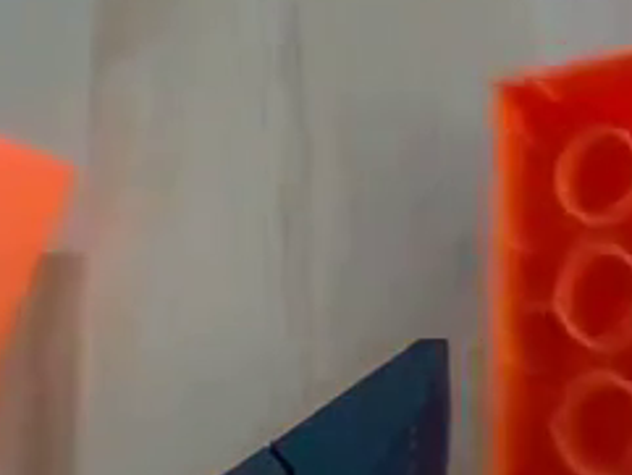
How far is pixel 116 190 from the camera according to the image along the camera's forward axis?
16.7 centimetres

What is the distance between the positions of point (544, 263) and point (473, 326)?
0.03m

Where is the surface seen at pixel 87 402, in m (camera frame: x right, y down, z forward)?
(-0.037, 0.028, 0.160)

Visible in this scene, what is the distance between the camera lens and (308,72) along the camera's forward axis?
0.512 ft

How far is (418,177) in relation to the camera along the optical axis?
142 millimetres

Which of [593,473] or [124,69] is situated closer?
[593,473]

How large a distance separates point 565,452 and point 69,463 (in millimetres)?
94

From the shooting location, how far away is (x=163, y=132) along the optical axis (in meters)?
0.17

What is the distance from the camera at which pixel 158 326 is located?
6.20 inches

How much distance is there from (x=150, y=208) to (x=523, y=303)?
0.08 meters

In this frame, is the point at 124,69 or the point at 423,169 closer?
the point at 423,169

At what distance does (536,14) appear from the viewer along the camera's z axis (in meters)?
0.14

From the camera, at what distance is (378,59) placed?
0.494ft

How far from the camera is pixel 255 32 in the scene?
16.3 cm

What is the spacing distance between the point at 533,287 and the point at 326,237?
0.167ft

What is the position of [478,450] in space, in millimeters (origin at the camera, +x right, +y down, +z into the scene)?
(25, 32, 129)

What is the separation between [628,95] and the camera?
0.328ft

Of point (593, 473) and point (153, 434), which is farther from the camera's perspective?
point (153, 434)

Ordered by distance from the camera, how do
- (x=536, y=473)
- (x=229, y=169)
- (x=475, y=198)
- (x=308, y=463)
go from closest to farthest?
(x=308, y=463), (x=536, y=473), (x=475, y=198), (x=229, y=169)

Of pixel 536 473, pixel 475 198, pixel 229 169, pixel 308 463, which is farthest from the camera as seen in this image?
pixel 229 169

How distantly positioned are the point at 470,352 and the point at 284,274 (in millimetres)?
35

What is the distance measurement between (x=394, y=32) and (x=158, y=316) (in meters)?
0.06

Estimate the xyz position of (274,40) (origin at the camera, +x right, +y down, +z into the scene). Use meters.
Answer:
(-0.007, -0.036, 0.160)
